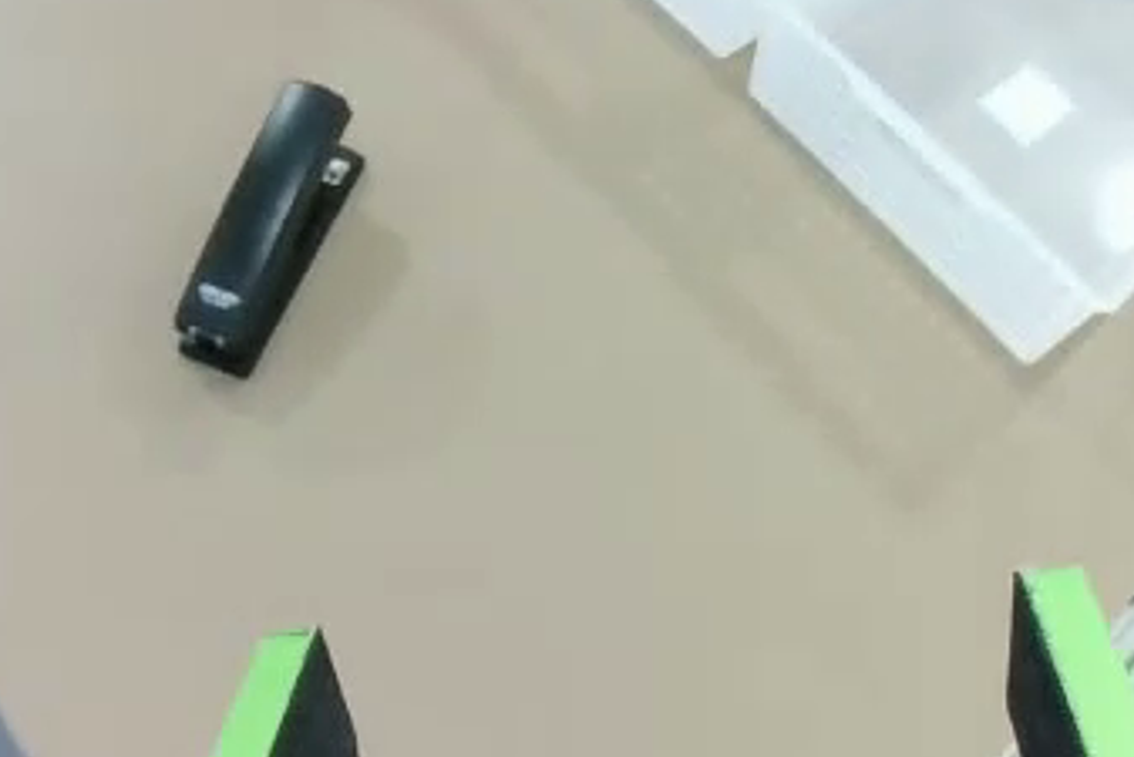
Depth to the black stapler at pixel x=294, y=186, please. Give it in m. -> That's 0.479 metres.
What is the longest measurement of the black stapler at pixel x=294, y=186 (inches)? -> It comes to about 4.8 inches.
